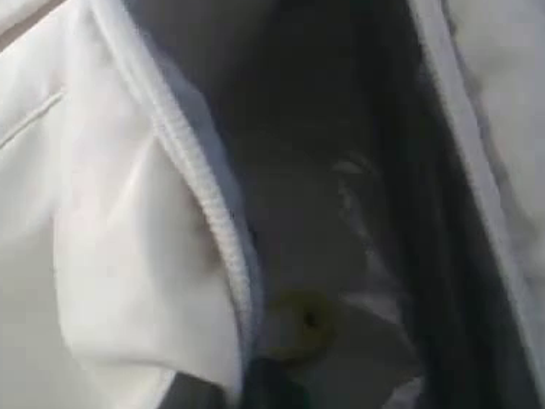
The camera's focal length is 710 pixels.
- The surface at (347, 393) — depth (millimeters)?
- 234 mm.
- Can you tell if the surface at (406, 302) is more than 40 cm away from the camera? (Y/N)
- N.
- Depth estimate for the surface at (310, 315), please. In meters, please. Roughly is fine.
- 0.24 m.
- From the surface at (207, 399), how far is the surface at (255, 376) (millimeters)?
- 10 mm.
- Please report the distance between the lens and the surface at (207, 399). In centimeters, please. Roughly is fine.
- 10 cm.
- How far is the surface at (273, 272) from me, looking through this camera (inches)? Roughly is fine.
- 10 in.
